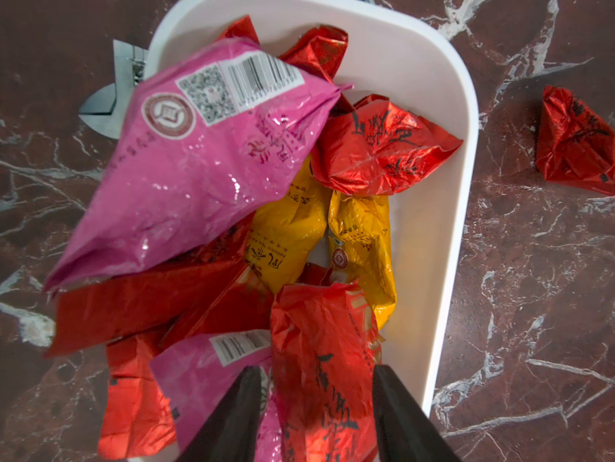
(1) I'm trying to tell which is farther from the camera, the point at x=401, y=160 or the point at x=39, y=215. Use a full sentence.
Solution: Comparing the point at x=401, y=160 with the point at x=39, y=215, the object at greater depth is the point at x=39, y=215.
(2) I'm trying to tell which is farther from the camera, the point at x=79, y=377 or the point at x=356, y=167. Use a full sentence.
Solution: Comparing the point at x=79, y=377 with the point at x=356, y=167, the object at greater depth is the point at x=79, y=377.
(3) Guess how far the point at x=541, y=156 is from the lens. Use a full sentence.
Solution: Seen from the camera, the point at x=541, y=156 lies at a depth of 197 mm.
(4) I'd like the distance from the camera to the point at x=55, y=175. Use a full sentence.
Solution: Looking through the camera, the point at x=55, y=175 is about 178 mm away.
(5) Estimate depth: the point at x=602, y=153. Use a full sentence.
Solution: The camera sees the point at x=602, y=153 at a depth of 165 mm.
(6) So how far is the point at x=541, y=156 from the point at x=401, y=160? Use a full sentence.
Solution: The 3D distance between the point at x=541, y=156 and the point at x=401, y=160 comes to 148 mm.
